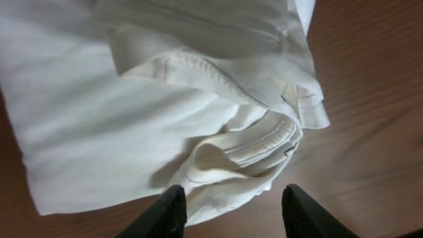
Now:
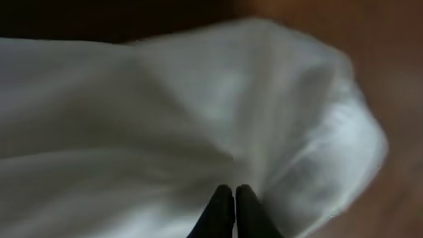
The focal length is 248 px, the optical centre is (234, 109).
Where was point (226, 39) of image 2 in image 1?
out of view
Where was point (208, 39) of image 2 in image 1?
out of view
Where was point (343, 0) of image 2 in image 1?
out of view
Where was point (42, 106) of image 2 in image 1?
out of view
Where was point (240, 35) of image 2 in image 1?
out of view
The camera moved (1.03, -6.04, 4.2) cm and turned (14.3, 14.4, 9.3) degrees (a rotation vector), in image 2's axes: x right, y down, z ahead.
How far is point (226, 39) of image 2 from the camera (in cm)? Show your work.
In image 1: out of view, so can't triangulate
Depth ≈ 14.5 cm
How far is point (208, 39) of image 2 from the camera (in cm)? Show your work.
In image 1: out of view, so can't triangulate
Depth ≈ 13.9 cm
